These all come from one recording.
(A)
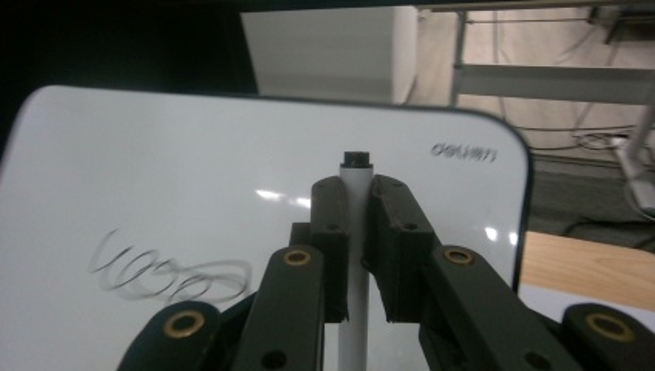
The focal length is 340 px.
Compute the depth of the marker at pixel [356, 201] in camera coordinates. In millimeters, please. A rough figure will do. 104mm
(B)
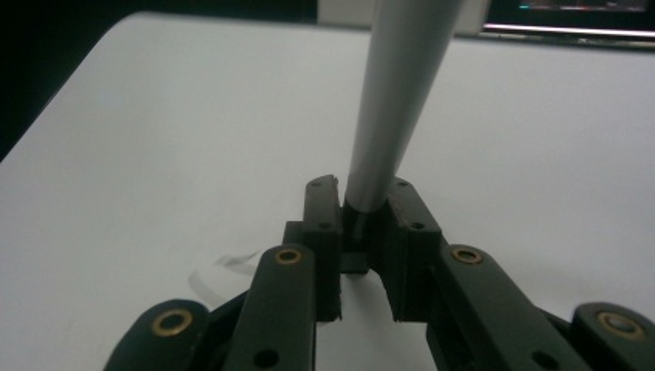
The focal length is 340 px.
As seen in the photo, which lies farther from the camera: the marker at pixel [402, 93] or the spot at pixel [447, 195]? the spot at pixel [447, 195]
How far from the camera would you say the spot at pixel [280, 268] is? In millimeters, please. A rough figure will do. 68mm
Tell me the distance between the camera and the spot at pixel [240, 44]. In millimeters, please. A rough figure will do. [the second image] 205mm
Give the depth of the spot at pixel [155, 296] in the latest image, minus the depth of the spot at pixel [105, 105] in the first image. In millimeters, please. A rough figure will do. -124mm
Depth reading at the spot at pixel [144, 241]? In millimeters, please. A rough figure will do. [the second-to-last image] 222mm
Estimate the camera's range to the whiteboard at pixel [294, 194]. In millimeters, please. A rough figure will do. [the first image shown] 192mm
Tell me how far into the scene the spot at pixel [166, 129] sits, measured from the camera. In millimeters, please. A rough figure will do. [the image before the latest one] 239mm
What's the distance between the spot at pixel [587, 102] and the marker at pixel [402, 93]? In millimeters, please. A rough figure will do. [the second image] 96mm
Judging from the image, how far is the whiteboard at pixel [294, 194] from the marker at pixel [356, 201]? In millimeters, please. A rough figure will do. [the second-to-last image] 93mm
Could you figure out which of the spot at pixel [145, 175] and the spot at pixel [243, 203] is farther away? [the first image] the spot at pixel [145, 175]
